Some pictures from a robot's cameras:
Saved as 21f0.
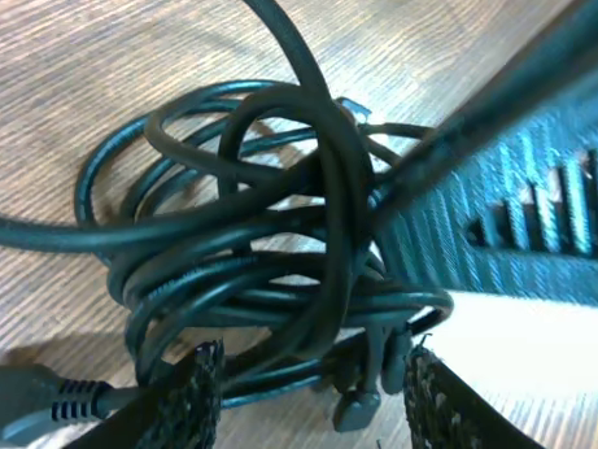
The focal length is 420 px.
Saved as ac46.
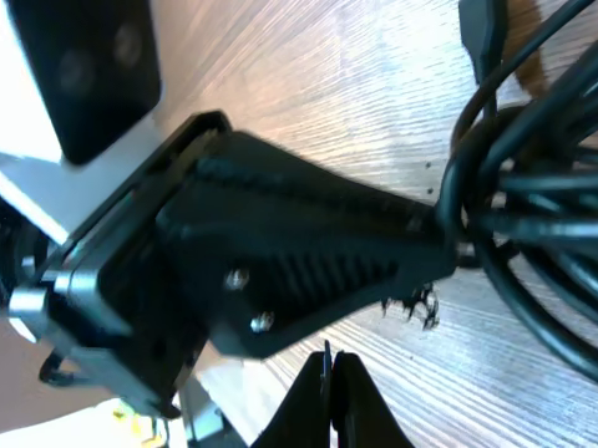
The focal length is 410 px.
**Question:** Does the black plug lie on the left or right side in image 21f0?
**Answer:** left

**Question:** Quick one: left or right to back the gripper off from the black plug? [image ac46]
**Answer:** left

